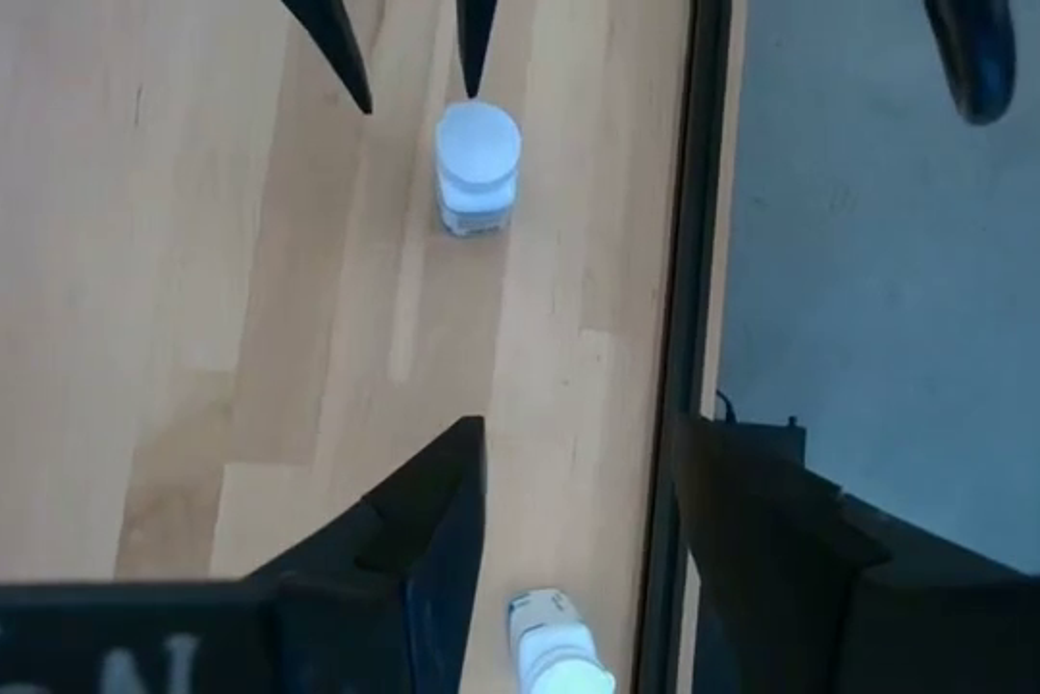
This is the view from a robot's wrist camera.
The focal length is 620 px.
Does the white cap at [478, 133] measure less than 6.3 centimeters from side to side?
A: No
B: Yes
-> B
